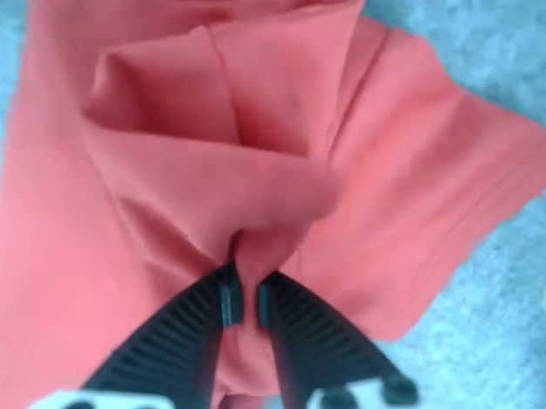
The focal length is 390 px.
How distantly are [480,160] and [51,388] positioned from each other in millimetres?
204

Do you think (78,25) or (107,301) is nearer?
(78,25)

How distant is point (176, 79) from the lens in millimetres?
127

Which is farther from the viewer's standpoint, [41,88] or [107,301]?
[107,301]

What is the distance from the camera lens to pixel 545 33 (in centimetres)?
14.0

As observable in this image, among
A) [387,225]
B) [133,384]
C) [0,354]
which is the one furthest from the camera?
[0,354]

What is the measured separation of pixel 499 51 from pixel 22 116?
0.17m

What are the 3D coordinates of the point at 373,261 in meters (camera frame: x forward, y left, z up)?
(0.157, -0.040, -0.023)

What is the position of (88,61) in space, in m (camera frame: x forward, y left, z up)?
(0.126, 0.059, 0.046)

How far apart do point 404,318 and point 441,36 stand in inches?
4.33

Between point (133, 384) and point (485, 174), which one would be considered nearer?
point (133, 384)

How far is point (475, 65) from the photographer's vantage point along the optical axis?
14.4 centimetres

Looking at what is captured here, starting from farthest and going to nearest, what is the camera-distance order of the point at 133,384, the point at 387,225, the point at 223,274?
the point at 387,225 → the point at 223,274 → the point at 133,384

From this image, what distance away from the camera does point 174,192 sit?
13.3 centimetres

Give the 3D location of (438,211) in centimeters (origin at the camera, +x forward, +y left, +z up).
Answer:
(14.6, -6.1, -0.2)

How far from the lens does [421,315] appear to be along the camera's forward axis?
167mm

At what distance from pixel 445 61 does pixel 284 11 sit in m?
0.06

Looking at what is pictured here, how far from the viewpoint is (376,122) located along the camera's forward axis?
0.444 ft

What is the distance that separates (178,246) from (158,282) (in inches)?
0.71

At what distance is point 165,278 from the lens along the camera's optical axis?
0.15m

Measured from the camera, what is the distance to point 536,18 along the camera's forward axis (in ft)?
0.45

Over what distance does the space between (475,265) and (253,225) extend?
0.11 metres

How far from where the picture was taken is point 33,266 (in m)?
0.16
